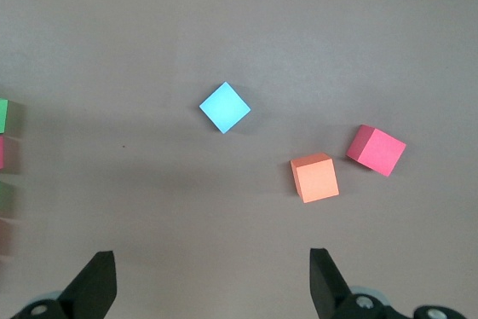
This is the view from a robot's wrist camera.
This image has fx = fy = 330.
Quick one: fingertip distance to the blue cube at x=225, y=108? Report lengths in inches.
14.9
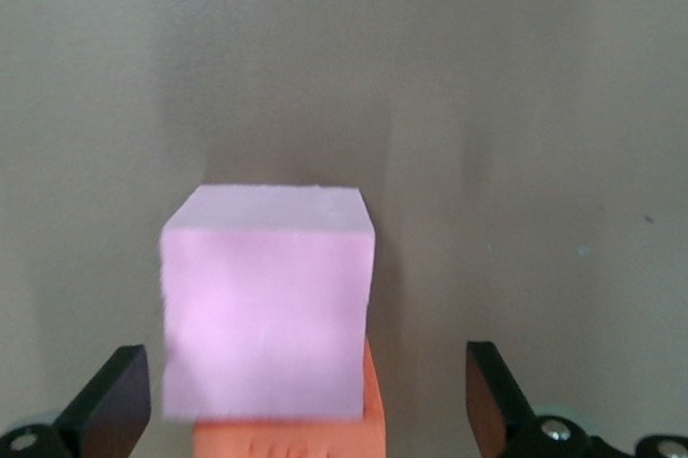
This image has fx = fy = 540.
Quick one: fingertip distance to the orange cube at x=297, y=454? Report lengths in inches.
1.2
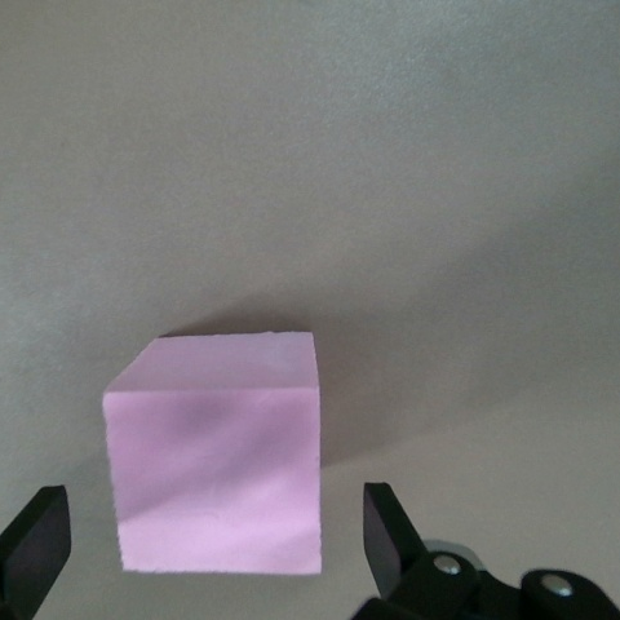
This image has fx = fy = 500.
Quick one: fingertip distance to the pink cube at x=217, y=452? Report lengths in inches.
1.4
